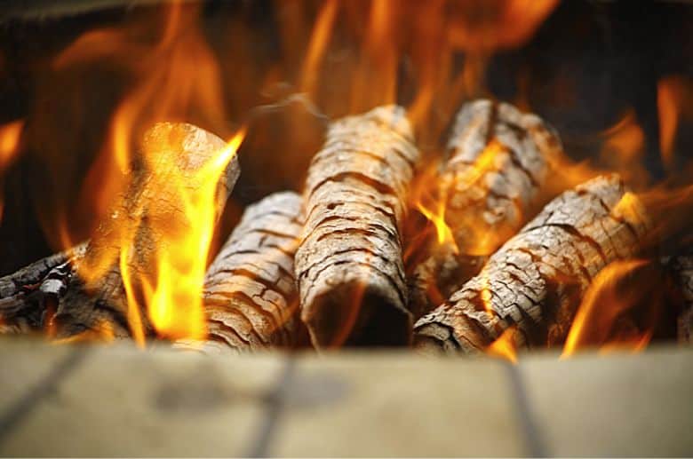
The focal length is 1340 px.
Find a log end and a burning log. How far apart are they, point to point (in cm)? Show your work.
Log end: at (356, 318), depth ~ 93.1 cm
Burning log: at (356, 232), depth ~ 101.1 cm
Gap in the image plane ~ 6.0 cm
Depth gap = 101.1 - 93.1 = 8.0 cm
Total distance = sqrt(gap in the image plane**2 + depth gap**2) = sqrt(6.0**2 + 8.0**2) = 10.0 cm
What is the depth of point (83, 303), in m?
1.001
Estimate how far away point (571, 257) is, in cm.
108.5
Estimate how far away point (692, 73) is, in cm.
133.7
